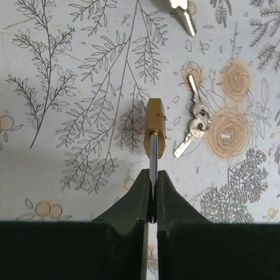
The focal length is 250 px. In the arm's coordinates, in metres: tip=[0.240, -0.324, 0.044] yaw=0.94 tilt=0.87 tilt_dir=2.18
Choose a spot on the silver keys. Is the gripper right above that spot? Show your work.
Silver keys: pixel (194, 125)
Going straight down, the gripper lands at: (138, 166)
Gap right in the image ≈ 0.041 m
Gap up in the image ≈ 0.030 m
Image right, in the arm's axes = (cos(yaw), sin(yaw)) = (cos(0.94), sin(0.94)) = (0.590, 0.808)
Image up, in the arm's axes = (-sin(yaw), cos(yaw)) = (-0.808, 0.590)
Move = gap right × image right + gap up × image up = 0.041 × (0.590, 0.808) + 0.030 × (-0.808, 0.590) = (0.000, 0.051) m
New position = tip + move = (0.240, -0.324) + (0.000, 0.051) = (0.240, -0.273) m
Length of the move = √(0.000² + 0.051²) = 0.051 m
Lined up (within 0.02 m)? 0.051 ≥ 0.02, so no
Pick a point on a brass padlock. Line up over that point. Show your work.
Brass padlock: pixel (154, 125)
Going straight down, the gripper lands at: (138, 166)
Gap right in the image ≈ -0.002 m
Gap up in the image ≈ 0.030 m
Image right, in the arm's axes = (cos(yaw), sin(yaw)) = (cos(0.94), sin(0.94)) = (0.590, 0.808)
Image up, in the arm's axes = (-sin(yaw), cos(yaw)) = (-0.808, 0.590)
Move = gap right × image right + gap up × image up = -0.002 × (0.590, 0.808) + 0.030 × (-0.808, 0.590) = (-0.025, 0.016) m
New position = tip + move = (0.240, -0.324) + (-0.025, 0.016) = (0.215, -0.308) m
Length of the move = √((-0.025)² + 0.016²) = 0.030 m
Lined up already (within 0.02 m)? 0.030 ≥ 0.02, so no
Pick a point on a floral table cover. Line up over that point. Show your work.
Floral table cover: pixel (26, 146)
Going straight down, the gripper lands at: (138, 166)
Gap right in the image ≈ -0.071 m
Gap up in the image ≈ 0.016 m
Image right, in the arm's axes = (cos(yaw), sin(yaw)) = (cos(0.94), sin(0.94)) = (0.590, 0.808)
Image up, in the arm's axes = (-sin(yaw), cos(yaw)) = (-0.808, 0.590)
Move = gap right × image right + gap up × image up = -0.071 × (0.590, 0.808) + 0.016 × (-0.808, 0.590) = (-0.055, -0.048) m
New position = tip + move = (0.240, -0.324) + (-0.055, -0.048) = (0.185, -0.372) m
Length of the move = √((-0.055)² + (-0.048)²) = 0.073 m
Lined up already (within 0.02 m)? 0.073 ≥ 0.02, so no
